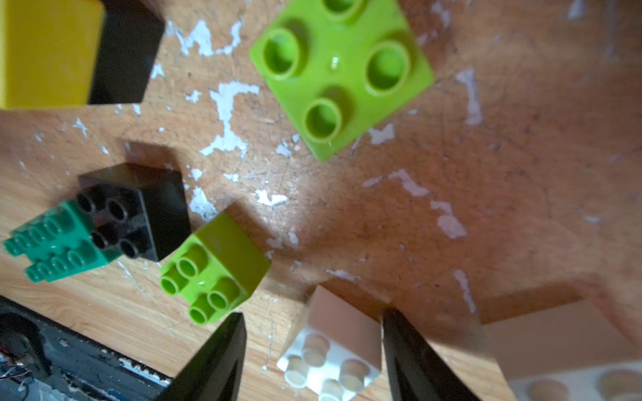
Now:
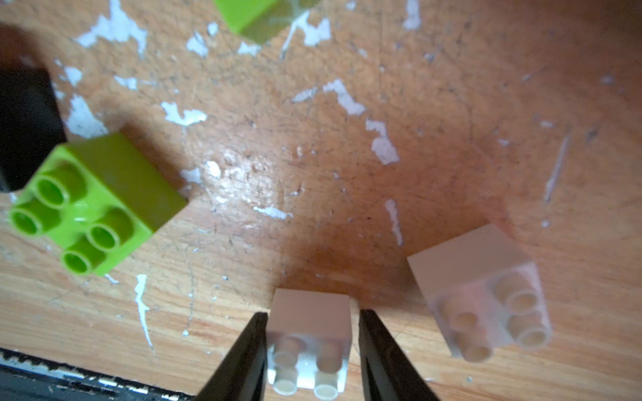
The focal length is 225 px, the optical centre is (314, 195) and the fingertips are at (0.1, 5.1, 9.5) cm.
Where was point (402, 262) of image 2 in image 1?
[476, 329]
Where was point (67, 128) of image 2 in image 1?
[189, 208]
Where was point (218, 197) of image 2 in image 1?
[295, 260]
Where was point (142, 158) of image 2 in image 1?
[240, 230]
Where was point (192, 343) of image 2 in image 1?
[270, 377]
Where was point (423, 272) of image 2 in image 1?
[503, 348]
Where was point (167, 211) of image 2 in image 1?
[258, 275]
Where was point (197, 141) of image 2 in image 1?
[280, 217]
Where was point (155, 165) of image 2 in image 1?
[248, 235]
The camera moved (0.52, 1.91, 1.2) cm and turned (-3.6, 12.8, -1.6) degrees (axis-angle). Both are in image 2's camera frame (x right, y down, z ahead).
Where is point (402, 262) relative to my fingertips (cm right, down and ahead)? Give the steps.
In image 1: (476, 329)
Lens distortion: small, but non-square pixels can throw off triangulation
Estimated depth ≈ 8.9 cm
Right of the camera ≈ 3.5 cm
Down from the camera ≈ 2.5 cm
From the fingertips = (right, down, depth) − fingertips = (3.5, 2.5, 8.9) − (0.1, 5.1, 9.5) = (3.4, -2.6, -0.6) cm
If I closed now, would that point be between the fingertips? no
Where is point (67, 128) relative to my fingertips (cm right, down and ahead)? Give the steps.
In image 1: (189, 208)
Lens distortion: small, but non-square pixels can throw off triangulation
Estimated depth ≈ 7.7 cm
Right of the camera ≈ -8.4 cm
Down from the camera ≈ -2.1 cm
From the fingertips = (right, down, depth) − fingertips = (-8.4, -2.1, 7.7) − (0.1, 5.1, 9.5) = (-8.5, -7.2, -1.8) cm
If I closed now, would that point be between the fingertips? no
